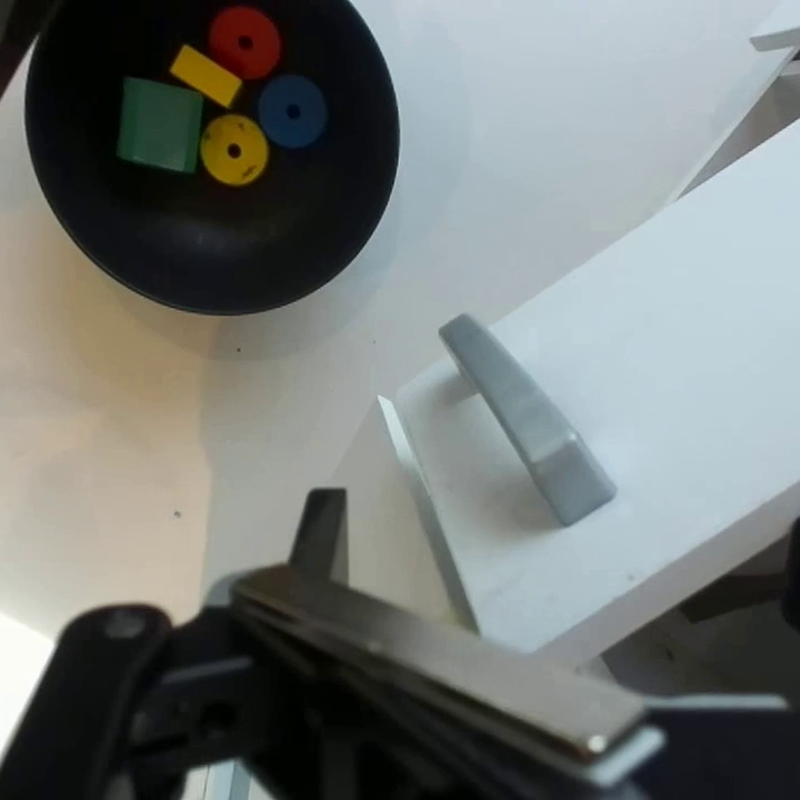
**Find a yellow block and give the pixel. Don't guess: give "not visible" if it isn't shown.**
(206, 76)

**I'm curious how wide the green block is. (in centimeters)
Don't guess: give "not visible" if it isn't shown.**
3.8 cm

